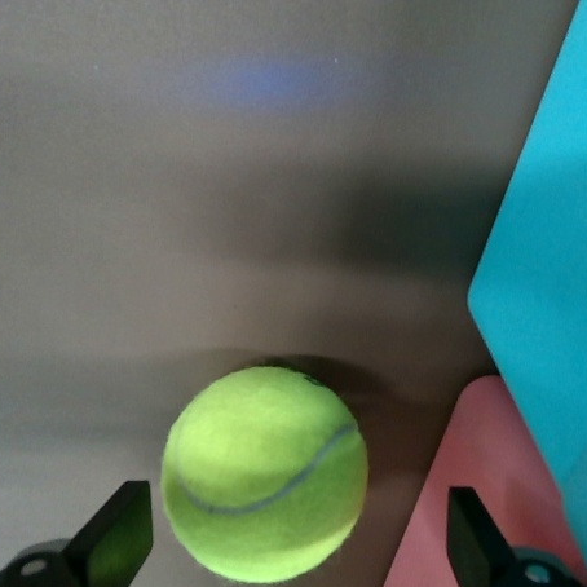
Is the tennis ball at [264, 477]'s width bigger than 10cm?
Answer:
no
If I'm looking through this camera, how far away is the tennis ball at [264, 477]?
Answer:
The tennis ball at [264, 477] sits about 13.6cm away.
